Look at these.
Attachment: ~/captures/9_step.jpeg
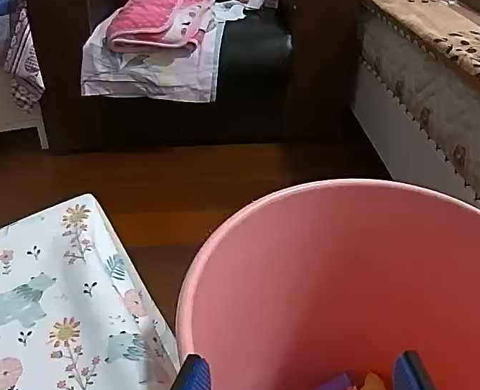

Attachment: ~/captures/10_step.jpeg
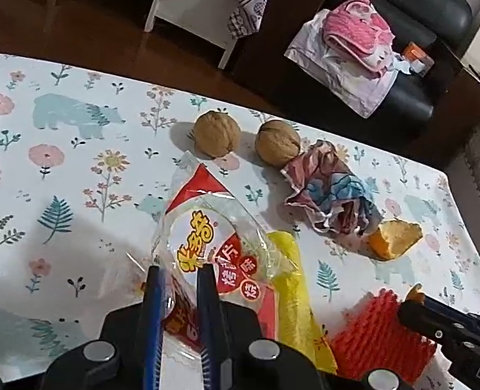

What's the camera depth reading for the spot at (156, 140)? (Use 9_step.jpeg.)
130.7 cm.
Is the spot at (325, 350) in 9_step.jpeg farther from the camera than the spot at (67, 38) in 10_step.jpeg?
No.
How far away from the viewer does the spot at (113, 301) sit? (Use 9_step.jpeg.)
24.6 cm.
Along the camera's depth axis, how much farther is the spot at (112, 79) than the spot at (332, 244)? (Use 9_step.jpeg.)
82.6 cm.
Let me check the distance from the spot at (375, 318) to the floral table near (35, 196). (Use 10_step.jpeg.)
22.3 cm.
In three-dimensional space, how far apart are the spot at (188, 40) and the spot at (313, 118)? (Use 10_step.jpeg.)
64.2 cm.
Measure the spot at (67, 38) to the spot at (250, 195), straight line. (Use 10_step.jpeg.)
129.9 cm.
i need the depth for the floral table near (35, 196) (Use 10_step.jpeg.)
19.7 cm.
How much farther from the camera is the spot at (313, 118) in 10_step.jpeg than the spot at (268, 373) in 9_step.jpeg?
108.4 cm.
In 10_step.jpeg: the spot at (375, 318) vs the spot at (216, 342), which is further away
The spot at (375, 318).
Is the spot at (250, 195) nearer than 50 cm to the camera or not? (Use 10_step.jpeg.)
Yes.
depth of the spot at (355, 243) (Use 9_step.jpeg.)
30.2 cm.
